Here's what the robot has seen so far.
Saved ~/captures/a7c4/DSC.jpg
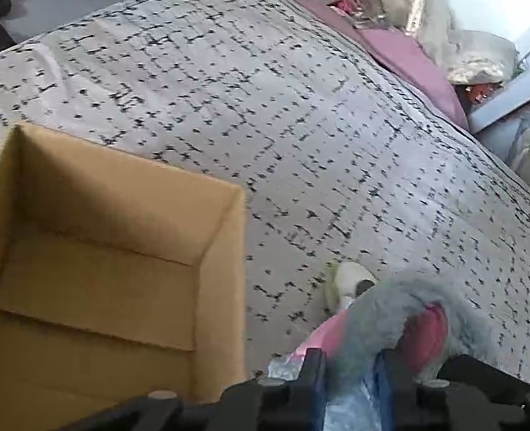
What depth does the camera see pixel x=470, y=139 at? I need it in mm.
731 mm.
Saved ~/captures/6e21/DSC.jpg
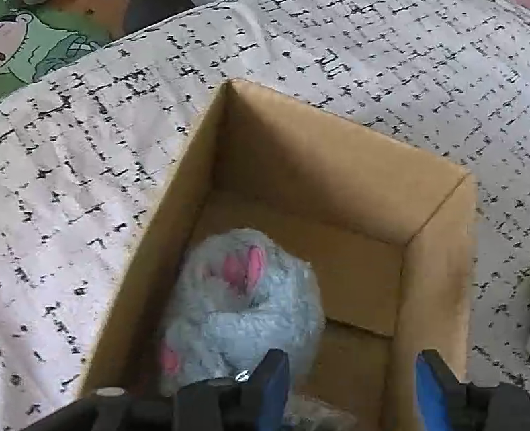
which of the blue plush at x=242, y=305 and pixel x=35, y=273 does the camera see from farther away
Pixel x=35, y=273.
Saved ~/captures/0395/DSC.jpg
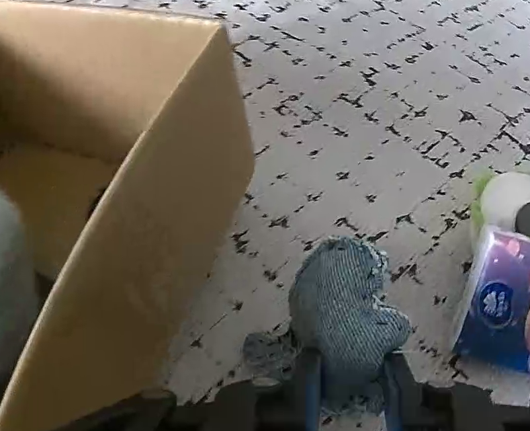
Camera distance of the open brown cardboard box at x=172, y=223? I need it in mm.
154 mm.
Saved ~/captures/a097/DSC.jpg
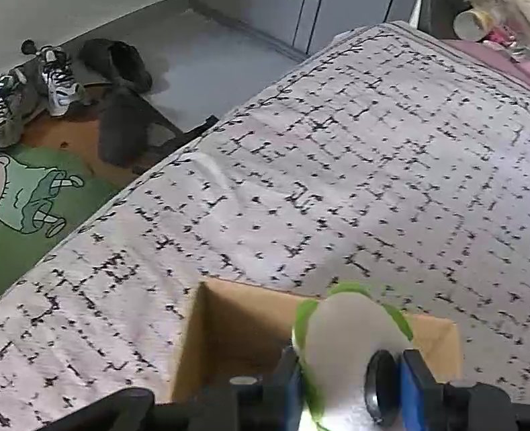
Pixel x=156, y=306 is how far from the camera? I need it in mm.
360 mm.
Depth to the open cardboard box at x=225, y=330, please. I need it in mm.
303 mm.
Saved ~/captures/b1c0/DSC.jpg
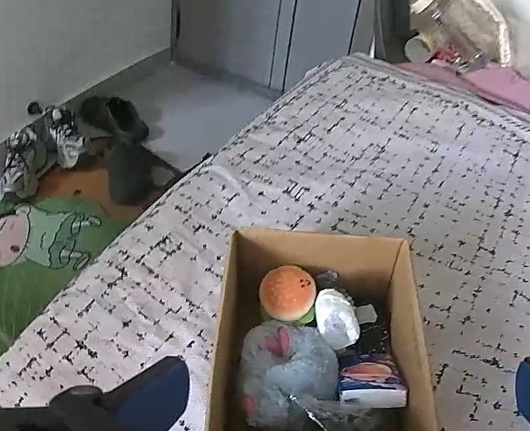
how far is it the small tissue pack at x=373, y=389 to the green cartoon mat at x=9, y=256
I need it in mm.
1012 mm.
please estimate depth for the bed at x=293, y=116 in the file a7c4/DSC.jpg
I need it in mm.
562 mm.
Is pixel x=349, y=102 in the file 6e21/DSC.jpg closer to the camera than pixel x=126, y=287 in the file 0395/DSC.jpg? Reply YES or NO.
NO.
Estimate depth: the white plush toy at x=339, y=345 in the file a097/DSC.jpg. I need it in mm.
136 mm.
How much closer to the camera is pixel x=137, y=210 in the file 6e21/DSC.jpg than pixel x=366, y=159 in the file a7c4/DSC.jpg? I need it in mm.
263 mm.
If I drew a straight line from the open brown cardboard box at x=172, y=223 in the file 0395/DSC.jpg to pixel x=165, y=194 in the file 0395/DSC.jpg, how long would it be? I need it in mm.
12 mm.
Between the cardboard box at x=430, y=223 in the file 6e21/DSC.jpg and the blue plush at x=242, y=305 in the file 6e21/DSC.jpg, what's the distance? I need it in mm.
131 mm.
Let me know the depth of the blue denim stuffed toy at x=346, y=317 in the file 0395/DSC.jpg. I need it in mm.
140 mm.
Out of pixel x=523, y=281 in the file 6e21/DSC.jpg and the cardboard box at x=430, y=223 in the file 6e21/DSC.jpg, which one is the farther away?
Pixel x=523, y=281 in the file 6e21/DSC.jpg.
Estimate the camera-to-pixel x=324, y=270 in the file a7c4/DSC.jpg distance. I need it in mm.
425 mm.
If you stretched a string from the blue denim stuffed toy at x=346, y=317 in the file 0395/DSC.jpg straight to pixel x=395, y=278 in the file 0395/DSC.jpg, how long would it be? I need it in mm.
75 mm.
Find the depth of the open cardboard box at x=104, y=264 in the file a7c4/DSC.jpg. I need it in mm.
335 mm.
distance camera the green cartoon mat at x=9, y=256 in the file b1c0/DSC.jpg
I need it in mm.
1086 mm.
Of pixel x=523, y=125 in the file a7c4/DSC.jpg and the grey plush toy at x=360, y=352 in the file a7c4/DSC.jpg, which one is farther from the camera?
Pixel x=523, y=125 in the file a7c4/DSC.jpg.
